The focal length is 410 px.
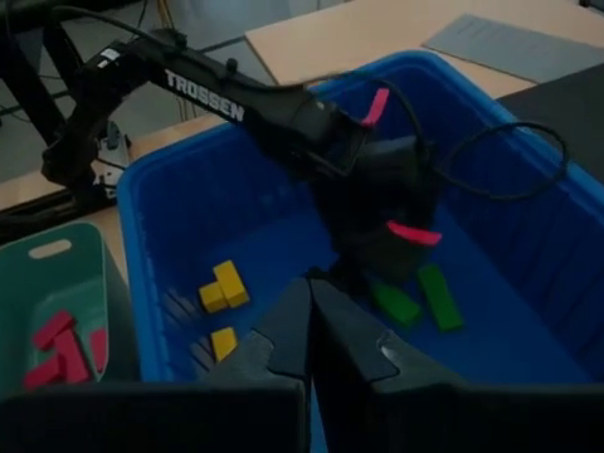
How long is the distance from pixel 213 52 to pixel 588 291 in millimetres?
2647

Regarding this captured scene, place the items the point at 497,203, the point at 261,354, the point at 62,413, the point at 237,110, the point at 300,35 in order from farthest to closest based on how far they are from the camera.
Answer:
the point at 300,35
the point at 497,203
the point at 237,110
the point at 261,354
the point at 62,413

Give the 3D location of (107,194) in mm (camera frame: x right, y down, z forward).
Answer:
(-362, -60, 733)

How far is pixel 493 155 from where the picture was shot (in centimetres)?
48.7

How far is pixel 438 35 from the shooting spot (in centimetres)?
97.6

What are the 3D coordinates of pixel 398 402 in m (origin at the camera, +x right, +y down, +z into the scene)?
(0.012, 0.022, 0.052)

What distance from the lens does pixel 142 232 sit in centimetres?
44.4

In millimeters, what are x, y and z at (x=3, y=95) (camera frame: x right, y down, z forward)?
(-1853, -816, 2381)

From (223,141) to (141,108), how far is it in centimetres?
207.2

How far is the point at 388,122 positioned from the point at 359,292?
10.44 inches

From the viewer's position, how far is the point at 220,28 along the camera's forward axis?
280.0 centimetres

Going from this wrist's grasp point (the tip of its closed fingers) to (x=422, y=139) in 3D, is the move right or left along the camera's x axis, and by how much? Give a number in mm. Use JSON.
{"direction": "right", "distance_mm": 112}

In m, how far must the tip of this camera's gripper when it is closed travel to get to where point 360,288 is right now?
0.397

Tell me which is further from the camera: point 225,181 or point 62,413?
point 225,181

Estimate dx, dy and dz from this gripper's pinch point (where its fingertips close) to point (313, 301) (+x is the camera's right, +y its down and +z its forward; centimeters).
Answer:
(0.0, -0.2, -1.8)

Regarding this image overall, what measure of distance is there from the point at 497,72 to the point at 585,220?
22.59 inches

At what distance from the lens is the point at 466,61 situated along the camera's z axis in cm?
89.8

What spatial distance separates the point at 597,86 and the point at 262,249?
66.0 centimetres

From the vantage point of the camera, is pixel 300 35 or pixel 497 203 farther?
pixel 300 35

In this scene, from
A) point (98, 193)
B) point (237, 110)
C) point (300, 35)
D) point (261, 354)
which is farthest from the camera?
point (300, 35)

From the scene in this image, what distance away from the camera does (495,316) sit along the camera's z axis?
0.533 meters

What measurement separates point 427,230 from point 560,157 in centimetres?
14.8

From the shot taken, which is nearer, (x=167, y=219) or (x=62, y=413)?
(x=62, y=413)

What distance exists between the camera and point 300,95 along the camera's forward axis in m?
0.411

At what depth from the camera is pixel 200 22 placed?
2897mm

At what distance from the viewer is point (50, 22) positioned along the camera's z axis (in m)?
0.854

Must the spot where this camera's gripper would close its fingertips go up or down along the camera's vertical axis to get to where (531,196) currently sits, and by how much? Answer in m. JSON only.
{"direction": "up", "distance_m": 0.050}
